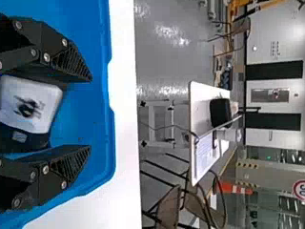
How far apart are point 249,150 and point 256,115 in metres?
1.62

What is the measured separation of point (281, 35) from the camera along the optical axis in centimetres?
847.0

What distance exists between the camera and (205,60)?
3.88 meters

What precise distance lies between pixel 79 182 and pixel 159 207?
3.945 ft

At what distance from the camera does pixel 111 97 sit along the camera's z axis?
1.515ft

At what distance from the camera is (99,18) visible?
33.1 cm

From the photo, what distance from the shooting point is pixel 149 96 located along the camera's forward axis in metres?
2.15

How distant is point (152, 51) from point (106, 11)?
6.297 ft

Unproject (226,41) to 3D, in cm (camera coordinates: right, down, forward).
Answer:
(196.3, -194.2, 539.7)

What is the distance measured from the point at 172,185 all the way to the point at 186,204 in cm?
31.9

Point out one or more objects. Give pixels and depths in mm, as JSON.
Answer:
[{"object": "black package", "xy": [28, 108], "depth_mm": 273}]

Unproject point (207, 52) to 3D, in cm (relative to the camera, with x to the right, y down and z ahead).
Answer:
(107.1, -120.3, 398.5)

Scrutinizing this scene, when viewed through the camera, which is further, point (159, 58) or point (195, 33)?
point (195, 33)

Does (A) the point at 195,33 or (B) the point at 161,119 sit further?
(A) the point at 195,33

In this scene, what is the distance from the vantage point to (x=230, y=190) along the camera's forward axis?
14.824 ft

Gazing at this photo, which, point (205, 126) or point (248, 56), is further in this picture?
point (248, 56)

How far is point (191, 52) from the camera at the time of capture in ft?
10.48

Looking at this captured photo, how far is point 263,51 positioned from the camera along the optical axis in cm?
890.6
